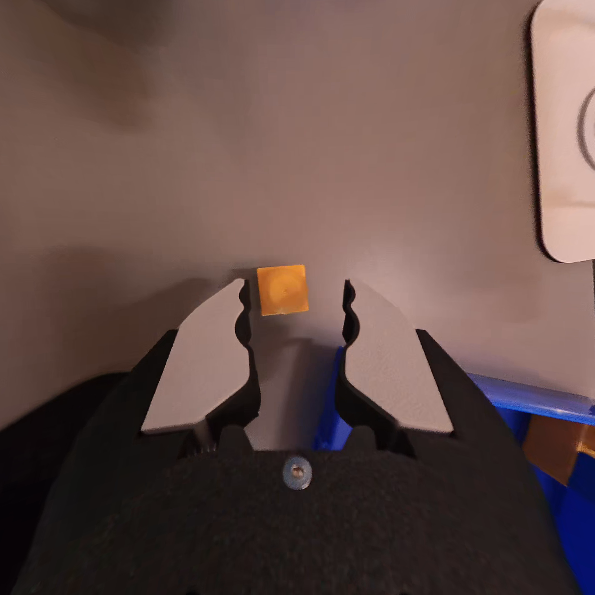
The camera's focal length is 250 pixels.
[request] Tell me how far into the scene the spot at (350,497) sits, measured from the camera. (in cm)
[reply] 4.6
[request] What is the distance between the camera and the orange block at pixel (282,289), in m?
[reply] 0.160
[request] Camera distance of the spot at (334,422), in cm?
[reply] 17.0
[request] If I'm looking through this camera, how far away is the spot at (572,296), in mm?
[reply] 240
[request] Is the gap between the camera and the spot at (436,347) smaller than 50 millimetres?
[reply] No
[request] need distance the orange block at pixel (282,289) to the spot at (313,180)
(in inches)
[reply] 3.9
